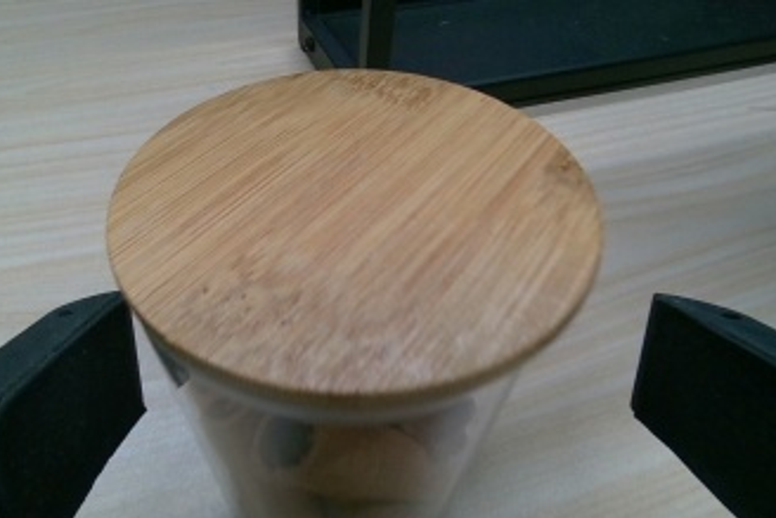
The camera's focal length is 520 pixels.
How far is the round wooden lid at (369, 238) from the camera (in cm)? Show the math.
Real size ≈ 6.2 cm
Opposite edges: (110, 238), (599, 238)
Apparent size = 599 - 110 = 489 px
Depth = focal length × real size / apparent size = 520 × 6.2 / 489 = 6.6 cm
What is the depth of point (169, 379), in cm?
15.5
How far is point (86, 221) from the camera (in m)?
0.20
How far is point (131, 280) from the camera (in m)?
0.06
